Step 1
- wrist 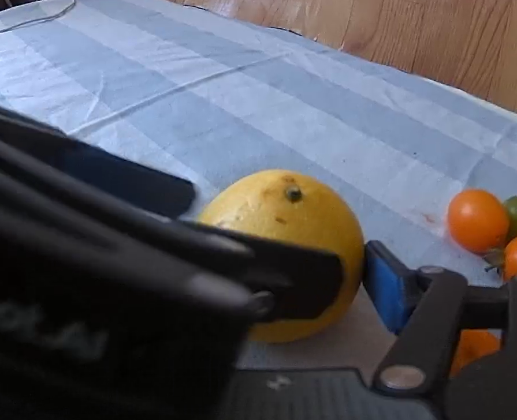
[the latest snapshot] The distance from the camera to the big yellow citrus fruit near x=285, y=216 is 4.9 inches.
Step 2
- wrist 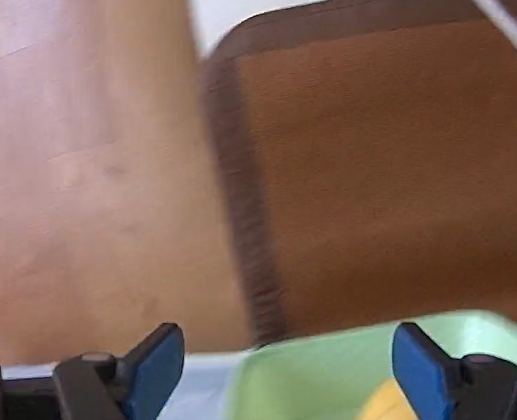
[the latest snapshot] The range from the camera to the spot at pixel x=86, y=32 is 19.0 inches.
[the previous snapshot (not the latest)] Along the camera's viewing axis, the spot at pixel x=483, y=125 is 13.4 inches out.
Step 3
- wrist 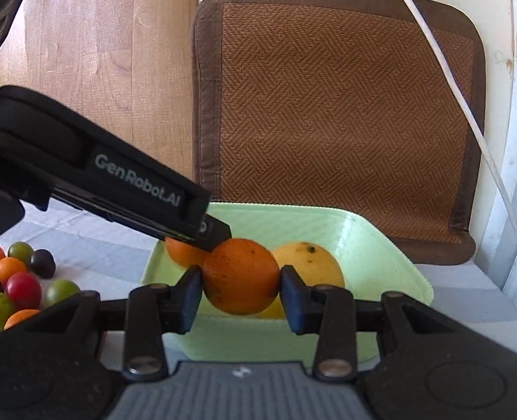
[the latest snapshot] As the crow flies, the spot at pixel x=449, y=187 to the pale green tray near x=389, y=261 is 9.1 inches.
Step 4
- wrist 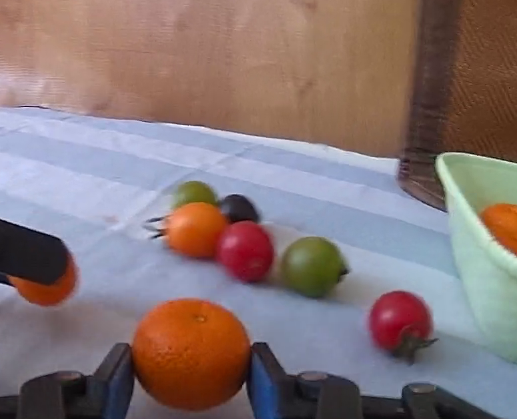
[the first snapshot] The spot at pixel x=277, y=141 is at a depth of 10.9 inches.
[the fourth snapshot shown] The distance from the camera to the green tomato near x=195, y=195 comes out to 11.3 inches.
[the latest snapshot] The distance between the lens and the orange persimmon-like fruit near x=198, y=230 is 10.0 inches.
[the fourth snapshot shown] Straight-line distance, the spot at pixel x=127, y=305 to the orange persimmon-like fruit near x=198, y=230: 2.2 inches.
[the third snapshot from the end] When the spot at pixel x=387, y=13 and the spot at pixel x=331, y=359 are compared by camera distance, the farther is the spot at pixel x=387, y=13.
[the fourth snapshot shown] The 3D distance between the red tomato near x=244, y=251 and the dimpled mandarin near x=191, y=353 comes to 4.6 inches.
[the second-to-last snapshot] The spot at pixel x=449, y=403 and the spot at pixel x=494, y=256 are 18.3 inches apart.
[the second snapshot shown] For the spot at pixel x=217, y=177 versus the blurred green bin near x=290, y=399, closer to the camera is the blurred green bin near x=290, y=399.
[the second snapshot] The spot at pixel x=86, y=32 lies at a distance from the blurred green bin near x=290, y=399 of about 15.2 inches.
